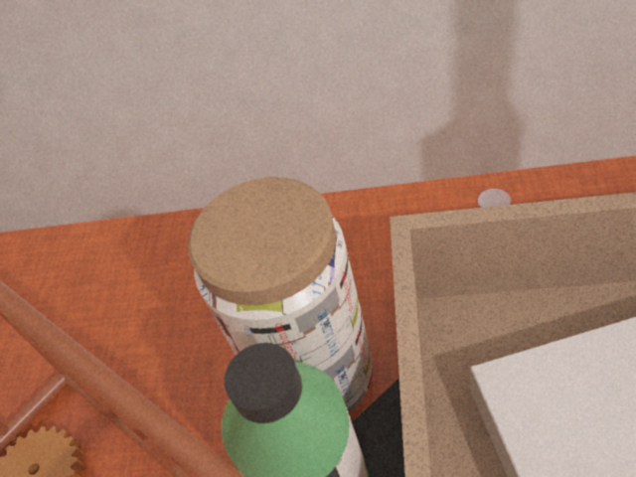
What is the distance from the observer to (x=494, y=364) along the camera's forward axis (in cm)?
35.8

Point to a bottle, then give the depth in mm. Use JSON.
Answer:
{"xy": [286, 418], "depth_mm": 265}

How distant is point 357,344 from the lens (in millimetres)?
352

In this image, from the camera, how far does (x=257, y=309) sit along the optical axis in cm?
29.2

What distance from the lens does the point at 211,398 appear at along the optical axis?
412 mm

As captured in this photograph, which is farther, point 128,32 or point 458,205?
point 128,32

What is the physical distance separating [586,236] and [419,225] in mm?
97

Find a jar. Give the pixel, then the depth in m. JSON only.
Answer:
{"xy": [282, 278], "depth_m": 0.280}

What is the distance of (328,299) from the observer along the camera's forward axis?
0.302 m

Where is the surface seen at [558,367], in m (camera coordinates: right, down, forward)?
(0.131, 0.070, 0.350)

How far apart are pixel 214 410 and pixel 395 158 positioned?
499 millimetres

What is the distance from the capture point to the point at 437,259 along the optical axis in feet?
1.297

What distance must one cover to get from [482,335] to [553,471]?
0.336 ft

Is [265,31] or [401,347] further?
[265,31]

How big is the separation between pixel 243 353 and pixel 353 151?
0.578 m

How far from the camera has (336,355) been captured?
1.100ft

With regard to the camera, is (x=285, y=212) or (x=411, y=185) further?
(x=411, y=185)

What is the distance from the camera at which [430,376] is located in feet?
1.285

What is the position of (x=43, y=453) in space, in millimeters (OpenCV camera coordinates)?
(-168, 132, 395)
